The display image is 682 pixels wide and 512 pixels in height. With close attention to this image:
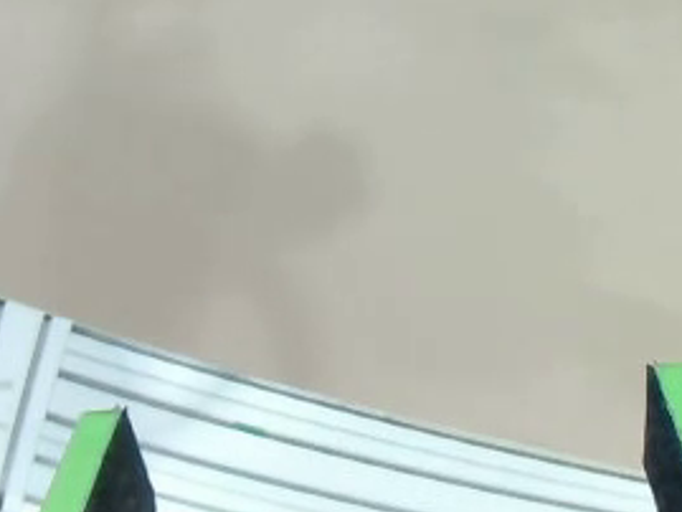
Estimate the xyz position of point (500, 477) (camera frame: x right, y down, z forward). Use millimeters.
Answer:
(109, 155, 621)

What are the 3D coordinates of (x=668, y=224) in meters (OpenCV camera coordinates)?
(0.164, -0.014, 0.443)

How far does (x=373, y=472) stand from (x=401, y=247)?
23.6 centimetres

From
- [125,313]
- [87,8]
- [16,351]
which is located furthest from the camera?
[16,351]

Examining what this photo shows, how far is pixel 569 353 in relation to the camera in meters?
0.449

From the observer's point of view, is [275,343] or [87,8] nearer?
[87,8]

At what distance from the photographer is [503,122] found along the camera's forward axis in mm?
416

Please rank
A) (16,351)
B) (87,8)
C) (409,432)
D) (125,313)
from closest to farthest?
1. (87,8)
2. (125,313)
3. (16,351)
4. (409,432)

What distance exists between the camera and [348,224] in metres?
0.414

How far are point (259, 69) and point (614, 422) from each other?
255 millimetres

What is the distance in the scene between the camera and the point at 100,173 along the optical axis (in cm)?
39.0

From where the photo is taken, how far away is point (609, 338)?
0.451m

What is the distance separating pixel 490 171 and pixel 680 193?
0.341 feet

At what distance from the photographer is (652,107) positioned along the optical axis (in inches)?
16.85

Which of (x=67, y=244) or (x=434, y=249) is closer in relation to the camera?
(x=67, y=244)

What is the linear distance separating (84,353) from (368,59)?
0.273m

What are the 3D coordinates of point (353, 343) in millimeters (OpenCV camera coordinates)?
(6, 41, 428)

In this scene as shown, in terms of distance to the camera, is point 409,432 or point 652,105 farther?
point 409,432

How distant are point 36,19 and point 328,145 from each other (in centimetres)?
14.0

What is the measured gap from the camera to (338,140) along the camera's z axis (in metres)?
0.405

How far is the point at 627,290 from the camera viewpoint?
1.466 ft

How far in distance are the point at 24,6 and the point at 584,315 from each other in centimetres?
30.0

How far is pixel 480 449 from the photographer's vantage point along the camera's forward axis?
615mm
